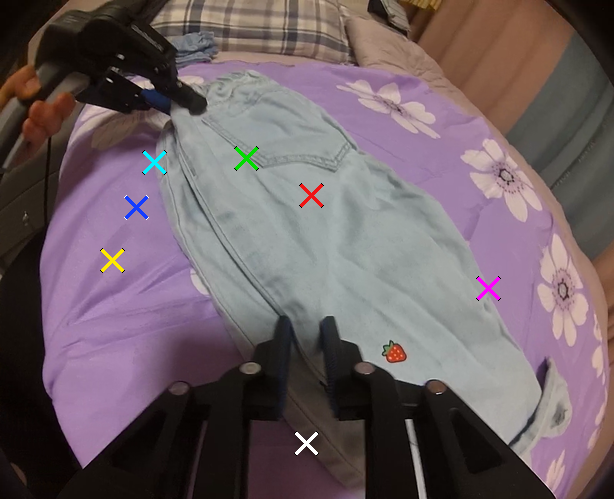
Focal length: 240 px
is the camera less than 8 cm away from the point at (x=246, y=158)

no

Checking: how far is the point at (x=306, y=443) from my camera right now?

9.0 cm

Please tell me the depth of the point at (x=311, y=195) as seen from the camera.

15.2 cm

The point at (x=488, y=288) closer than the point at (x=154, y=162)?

no

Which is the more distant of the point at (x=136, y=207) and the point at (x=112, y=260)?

the point at (x=136, y=207)

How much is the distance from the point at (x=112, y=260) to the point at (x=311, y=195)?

13.4 cm

